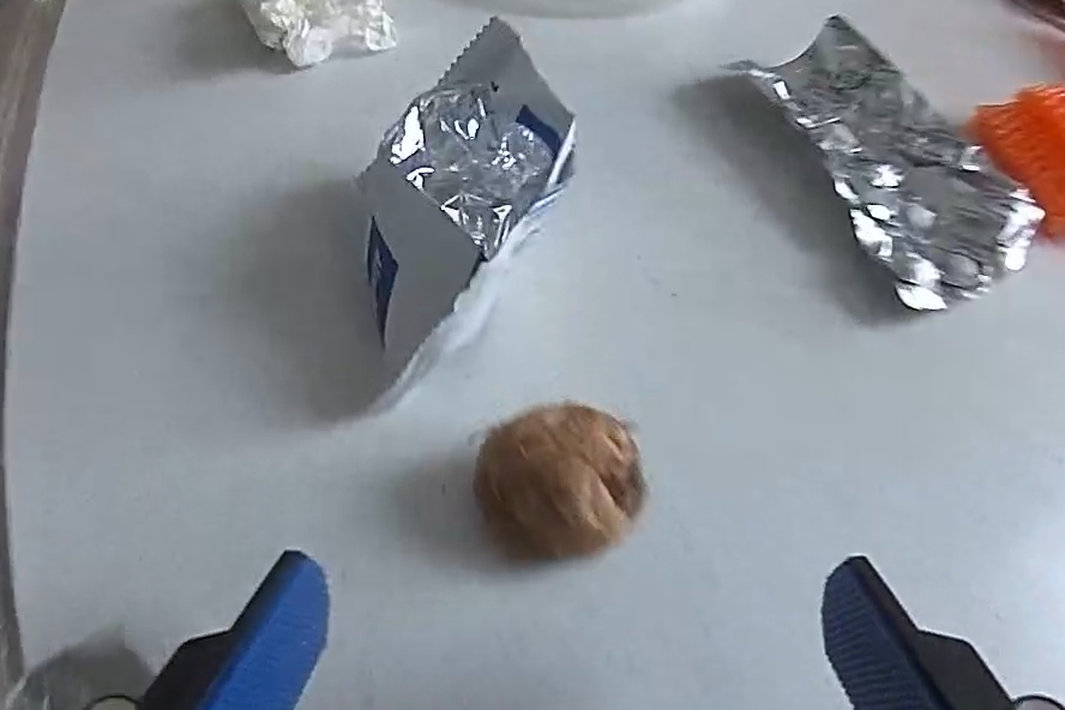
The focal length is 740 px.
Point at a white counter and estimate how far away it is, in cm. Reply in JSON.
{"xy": [707, 563], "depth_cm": 15.9}
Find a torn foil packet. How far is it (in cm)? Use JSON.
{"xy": [455, 203], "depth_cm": 15.5}
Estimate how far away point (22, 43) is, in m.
0.26
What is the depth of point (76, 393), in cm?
17.3
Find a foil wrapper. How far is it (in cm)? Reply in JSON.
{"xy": [898, 167], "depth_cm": 23.0}
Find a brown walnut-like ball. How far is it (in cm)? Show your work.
Location: (559, 481)
Opposite edges: (476, 498), (642, 466)
Apparent size = √((642 - 476)² + (498 - 466)²) = 169 px
Actual size ≈ 3.5 cm
Distance from the camera = focal length × actual size / apparent size = 740 × 3.5 / 169 = 15.3 cm
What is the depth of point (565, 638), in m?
0.15
